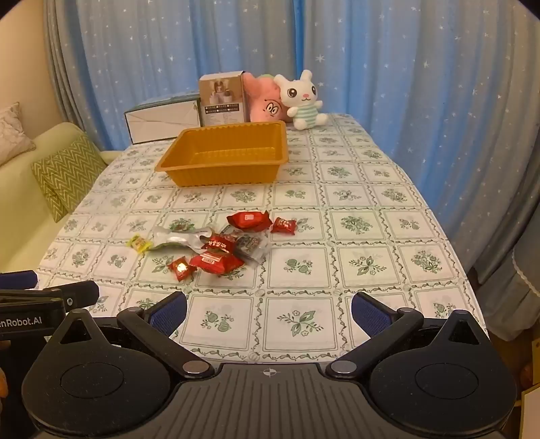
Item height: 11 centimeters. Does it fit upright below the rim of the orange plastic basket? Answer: nope
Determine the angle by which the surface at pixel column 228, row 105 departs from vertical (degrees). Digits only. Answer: 1
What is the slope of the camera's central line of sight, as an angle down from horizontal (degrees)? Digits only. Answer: 41
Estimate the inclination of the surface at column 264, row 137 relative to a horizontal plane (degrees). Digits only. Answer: 81
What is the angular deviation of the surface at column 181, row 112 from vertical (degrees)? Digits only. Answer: 3
